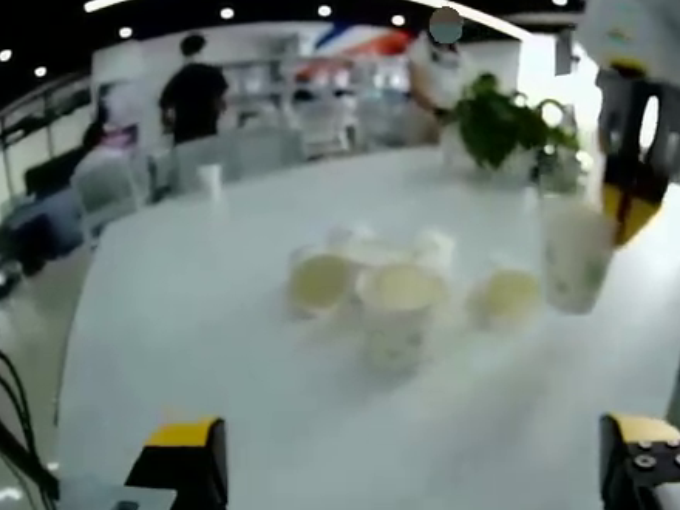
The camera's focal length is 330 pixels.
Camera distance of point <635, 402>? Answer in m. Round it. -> Roughly 0.19 m from the viewpoint.
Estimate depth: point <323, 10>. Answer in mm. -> I'd estimate 4415 mm.
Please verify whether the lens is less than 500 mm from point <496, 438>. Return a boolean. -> True
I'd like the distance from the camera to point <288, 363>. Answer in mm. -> Approximately 313 mm.
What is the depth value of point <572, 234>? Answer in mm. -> 198 mm or so.
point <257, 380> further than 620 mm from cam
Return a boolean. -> False
